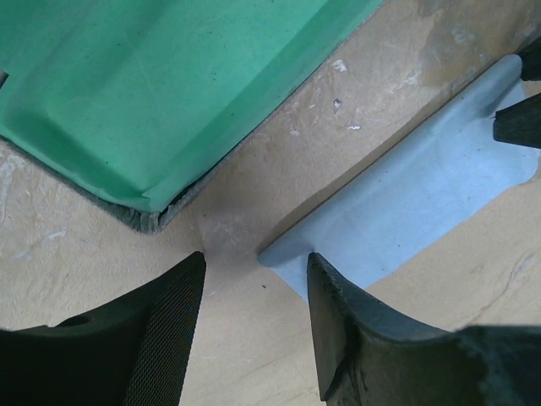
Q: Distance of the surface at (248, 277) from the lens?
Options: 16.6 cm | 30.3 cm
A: 16.6 cm
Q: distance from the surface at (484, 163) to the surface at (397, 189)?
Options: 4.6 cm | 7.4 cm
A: 4.6 cm
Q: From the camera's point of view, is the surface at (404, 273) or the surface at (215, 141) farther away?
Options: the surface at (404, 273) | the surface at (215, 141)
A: the surface at (404, 273)
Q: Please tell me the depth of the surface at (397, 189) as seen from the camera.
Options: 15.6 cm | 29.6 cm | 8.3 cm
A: 15.6 cm
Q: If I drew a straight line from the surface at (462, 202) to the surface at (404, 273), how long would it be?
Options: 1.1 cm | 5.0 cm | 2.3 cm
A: 5.0 cm
